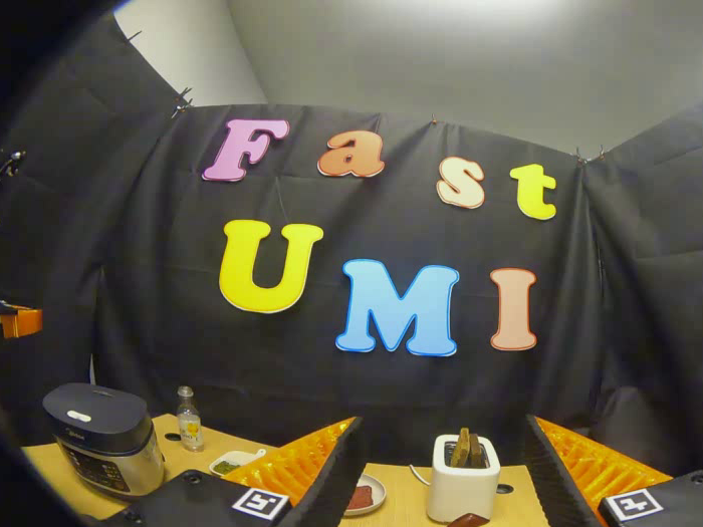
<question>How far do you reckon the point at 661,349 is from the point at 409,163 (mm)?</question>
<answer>~1097 mm</answer>
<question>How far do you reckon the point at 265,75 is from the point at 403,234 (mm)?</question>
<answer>~2500 mm</answer>
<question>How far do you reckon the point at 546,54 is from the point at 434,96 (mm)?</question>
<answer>~981 mm</answer>
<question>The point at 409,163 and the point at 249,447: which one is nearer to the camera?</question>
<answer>Pretty sure it's the point at 249,447.</answer>
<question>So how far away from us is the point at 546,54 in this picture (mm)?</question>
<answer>It's about 1437 mm away.</answer>
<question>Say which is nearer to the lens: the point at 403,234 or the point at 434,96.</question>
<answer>The point at 403,234 is closest.</answer>
